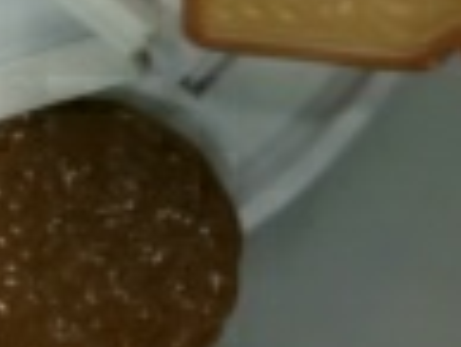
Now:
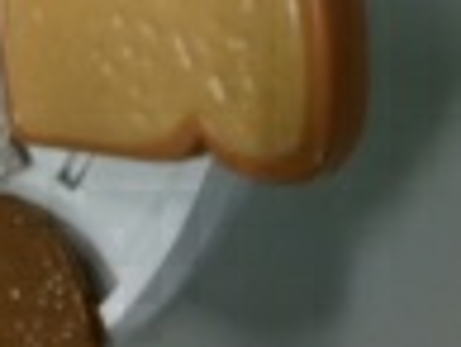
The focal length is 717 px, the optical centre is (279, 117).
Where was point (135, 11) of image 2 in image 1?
out of view
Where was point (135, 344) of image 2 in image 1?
hidden
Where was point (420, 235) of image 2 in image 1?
[421, 134]
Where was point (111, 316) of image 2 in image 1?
[254, 220]
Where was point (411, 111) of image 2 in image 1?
hidden
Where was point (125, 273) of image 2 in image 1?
[275, 178]
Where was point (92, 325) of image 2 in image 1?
[235, 230]
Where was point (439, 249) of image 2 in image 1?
[437, 146]
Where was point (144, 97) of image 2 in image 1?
[398, 7]
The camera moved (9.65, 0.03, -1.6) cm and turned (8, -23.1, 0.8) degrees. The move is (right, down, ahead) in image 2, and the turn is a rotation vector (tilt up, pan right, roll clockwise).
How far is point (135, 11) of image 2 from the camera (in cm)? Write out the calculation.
In image 1: out of view, so can't triangulate
Depth by eye ≈ 12.7 cm
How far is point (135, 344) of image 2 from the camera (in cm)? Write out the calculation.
In image 1: hidden, so can't triangulate
Depth by eye ≈ 26.4 cm
